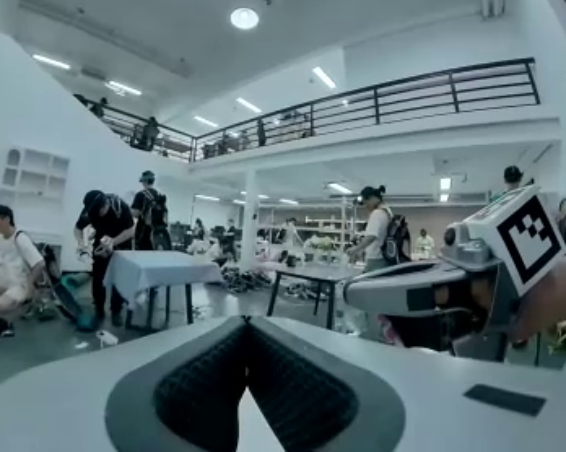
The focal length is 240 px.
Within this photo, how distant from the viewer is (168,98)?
313.93 inches

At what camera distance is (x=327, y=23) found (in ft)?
14.80

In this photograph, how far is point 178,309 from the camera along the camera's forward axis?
289.8 centimetres

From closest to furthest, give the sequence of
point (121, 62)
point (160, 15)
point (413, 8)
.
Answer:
point (413, 8)
point (160, 15)
point (121, 62)

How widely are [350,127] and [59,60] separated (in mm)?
8900

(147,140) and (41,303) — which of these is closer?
(41,303)

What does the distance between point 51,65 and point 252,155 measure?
7448mm

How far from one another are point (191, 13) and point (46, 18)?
13.215 ft

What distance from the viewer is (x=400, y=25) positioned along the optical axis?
379.8cm

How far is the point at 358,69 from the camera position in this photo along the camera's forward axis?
452.6cm

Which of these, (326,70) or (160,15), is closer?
(160,15)

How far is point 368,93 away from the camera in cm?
437.0

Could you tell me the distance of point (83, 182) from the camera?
3212 mm

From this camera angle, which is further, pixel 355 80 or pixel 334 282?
pixel 355 80

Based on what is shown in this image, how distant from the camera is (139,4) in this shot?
371.7cm

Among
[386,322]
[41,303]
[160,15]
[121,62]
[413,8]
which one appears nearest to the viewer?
[386,322]

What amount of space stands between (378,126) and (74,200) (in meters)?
5.22

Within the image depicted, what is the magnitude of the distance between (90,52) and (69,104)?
174.25 inches

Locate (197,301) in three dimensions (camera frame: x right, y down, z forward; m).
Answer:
(-1.194, 1.110, 3.348)

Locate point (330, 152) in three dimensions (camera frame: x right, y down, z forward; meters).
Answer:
(0.935, -1.390, 4.559)

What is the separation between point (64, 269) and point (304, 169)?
16.381 feet

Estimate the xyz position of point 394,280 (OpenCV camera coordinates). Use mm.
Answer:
(101, 50, 219)

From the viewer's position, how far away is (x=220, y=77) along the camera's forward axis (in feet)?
22.32
